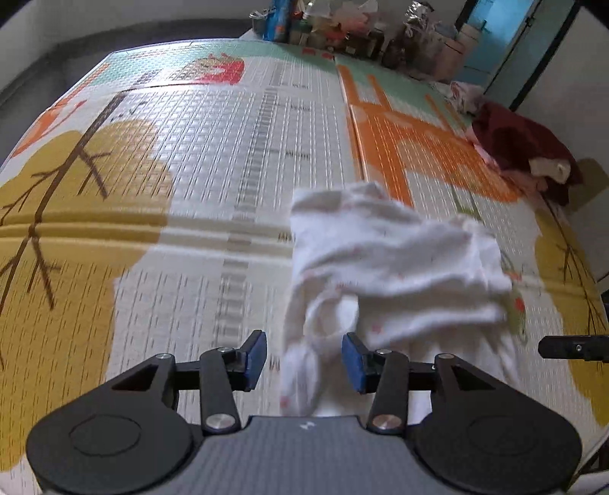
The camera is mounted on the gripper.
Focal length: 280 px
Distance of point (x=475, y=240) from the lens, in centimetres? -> about 26.1 centimetres
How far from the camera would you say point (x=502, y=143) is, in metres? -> about 0.388 metres
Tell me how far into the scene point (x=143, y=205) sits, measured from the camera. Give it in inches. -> about 9.0 inches
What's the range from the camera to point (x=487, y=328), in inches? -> about 8.7 inches
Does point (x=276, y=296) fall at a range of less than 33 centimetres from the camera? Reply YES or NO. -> YES
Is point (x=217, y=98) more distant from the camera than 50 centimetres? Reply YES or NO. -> NO
